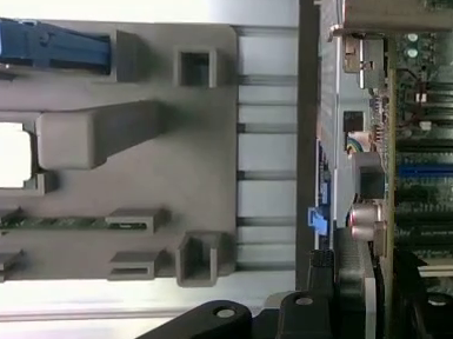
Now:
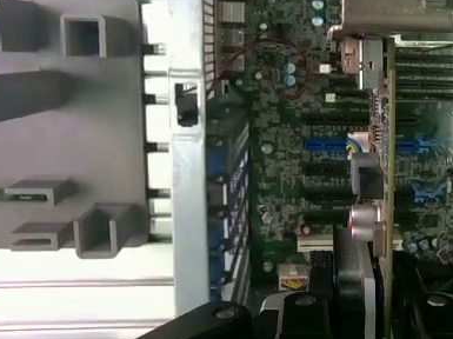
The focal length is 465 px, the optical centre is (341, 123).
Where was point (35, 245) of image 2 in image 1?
[131, 274]
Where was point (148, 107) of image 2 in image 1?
[241, 136]
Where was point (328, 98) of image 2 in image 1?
[423, 126]
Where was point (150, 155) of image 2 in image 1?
[240, 183]
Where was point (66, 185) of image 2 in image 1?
[160, 214]
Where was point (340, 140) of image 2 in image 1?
[430, 167]
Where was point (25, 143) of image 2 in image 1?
[121, 172]
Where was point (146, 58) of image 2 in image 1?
[240, 88]
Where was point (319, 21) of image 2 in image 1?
[414, 53]
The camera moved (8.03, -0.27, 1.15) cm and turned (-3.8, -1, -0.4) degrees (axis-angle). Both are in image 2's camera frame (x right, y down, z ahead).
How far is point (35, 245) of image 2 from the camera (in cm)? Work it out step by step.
Same point in image 1: (131, 274)
Lens distortion: small
Without the rotation = (131, 274) rotated by (3.8, 1, 0.4) degrees = (144, 238)
Parallax in x = 144 − 35 = 109 px
Pixels from centre = 144 − 341 = -197 px
Depth = (focal length × move right − pixels from centre × move ahead) / parallax = (465 × 8.03 − (-197) × 1.15) / 109 = (3733.95 − (-226.55)) / 109 = 3960.5 / 109 = 36.3 cm
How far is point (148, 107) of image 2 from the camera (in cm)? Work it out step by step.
Same point in image 1: (241, 136)
Lens distortion: small
Without the rotation = (241, 136) rotated by (3.8, 1, 0.4) degrees = (249, 104)
Parallax in x = 249 − 148 = 101 px
Pixels from centre = 249 − 341 = -92 px
Depth = (focal length × move right − pixels from centre × move ahead) / parallax = (465 × 8.03 − (-92) × 1.15) / 101 = (3733.95 − (-105.8)) / 101 = 3839.75 / 101 = 38.0 cm
